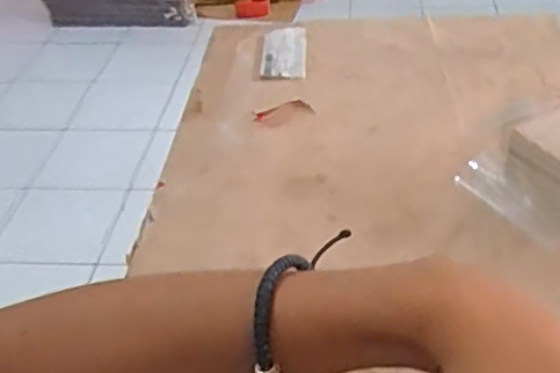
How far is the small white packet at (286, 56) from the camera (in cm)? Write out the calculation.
Edge pixels: (283, 28), (283, 79)
True size ≈ 4.6 cm
Size in the image = 79 − 28 = 51 px
Focal length ≈ 660 px
Depth = focal length × true size / size in the image = 660 × 4.6 / 51 = 59.5 cm
